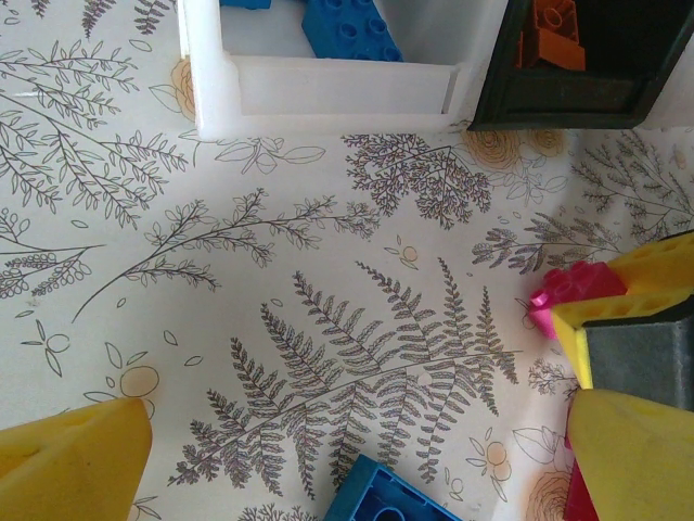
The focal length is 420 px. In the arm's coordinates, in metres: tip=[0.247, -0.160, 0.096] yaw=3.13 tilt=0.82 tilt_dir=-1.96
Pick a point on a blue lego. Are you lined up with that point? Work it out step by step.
Blue lego: at (390, 494)
Where the gripper would land if lowered straight down: (284, 405)
Error right in the image ≈ 0.037 m
Error up in the image ≈ -0.032 m
Image right, in the arm's axes = (cos(yaw), sin(yaw)) = (cos(3.13), sin(3.13)) = (-1.000, 0.012)
Image up, in the arm's axes = (-sin(yaw), cos(yaw)) = (-0.012, -1.000)
Move = error right × image right + error up × image up = 0.037 × (-1.000, 0.012) + (-0.032) × (-0.012, -1.000) = (-0.037, 0.032) m
Goal = tip + move = (0.247, -0.160) + (-0.037, 0.032) = (0.210, -0.128) m
Length of the move = √((-0.037)² + 0.032²) = 0.049 m
Lined up (within 0.02 m)? 0.049 ≥ 0.02, so no
